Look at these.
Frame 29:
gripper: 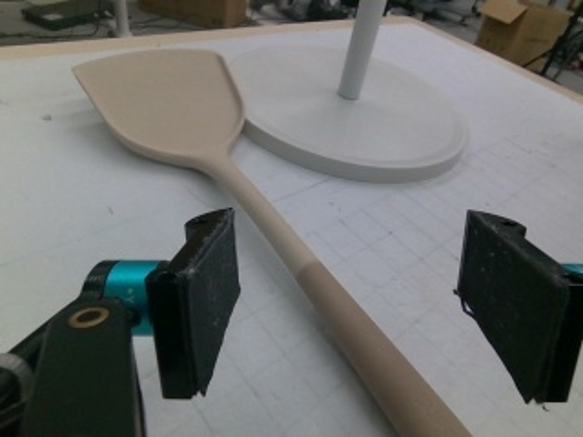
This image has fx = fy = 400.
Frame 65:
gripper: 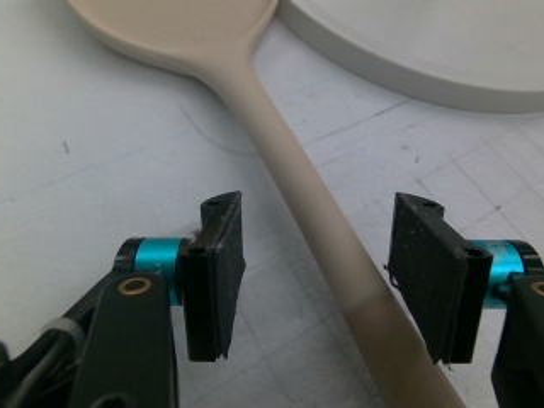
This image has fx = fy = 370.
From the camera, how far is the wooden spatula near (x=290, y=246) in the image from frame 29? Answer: 18.9 cm
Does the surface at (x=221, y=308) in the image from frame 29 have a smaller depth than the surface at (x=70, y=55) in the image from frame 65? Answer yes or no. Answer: yes
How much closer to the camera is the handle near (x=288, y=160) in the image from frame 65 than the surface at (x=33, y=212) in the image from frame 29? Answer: 9.1 cm
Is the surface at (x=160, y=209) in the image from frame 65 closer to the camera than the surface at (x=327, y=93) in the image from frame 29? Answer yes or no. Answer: yes
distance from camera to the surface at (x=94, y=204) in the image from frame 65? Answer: 12.0 cm
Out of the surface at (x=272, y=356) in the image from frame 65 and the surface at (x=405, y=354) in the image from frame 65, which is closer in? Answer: the surface at (x=405, y=354) in the image from frame 65
